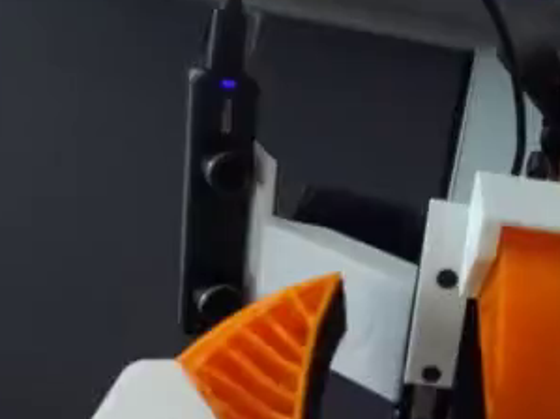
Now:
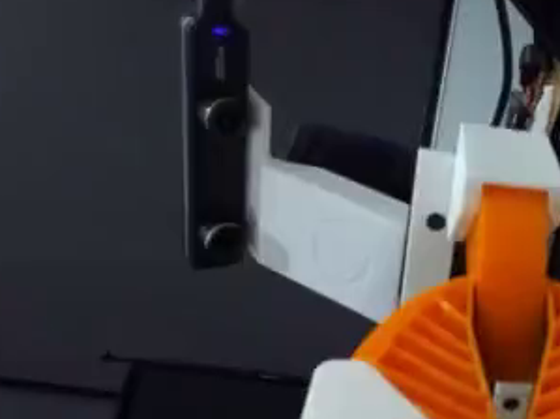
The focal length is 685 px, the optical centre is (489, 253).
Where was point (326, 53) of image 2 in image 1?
[341, 158]
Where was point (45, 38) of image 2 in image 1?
[71, 142]
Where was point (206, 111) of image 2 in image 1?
[209, 165]
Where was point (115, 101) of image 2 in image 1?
[132, 202]
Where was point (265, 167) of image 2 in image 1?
[266, 225]
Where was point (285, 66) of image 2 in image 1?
[300, 170]
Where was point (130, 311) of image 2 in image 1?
hidden
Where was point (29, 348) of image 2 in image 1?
out of view
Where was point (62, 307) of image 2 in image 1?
[59, 407]
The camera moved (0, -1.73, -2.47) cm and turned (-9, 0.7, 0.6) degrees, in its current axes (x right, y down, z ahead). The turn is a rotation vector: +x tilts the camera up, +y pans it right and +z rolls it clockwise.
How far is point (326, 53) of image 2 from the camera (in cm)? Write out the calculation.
Match in image 1: (341, 158)
Lens distortion: small
With the camera's turn undone = (341, 158) rotated by (9, -0.7, -0.6) degrees = (325, 46)
Shift in y = 46 - 53 = -7 px, too small to triangulate
Depth by eye ≈ 289.7 cm
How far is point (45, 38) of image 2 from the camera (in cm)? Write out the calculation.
Match in image 1: (71, 142)
Lens distortion: small
With the camera's turn undone = (71, 142) rotated by (9, -0.7, -0.6) degrees = (41, 31)
Shift in y = 31 - 38 = -7 px, too small to triangulate
Depth by eye ≈ 266.8 cm
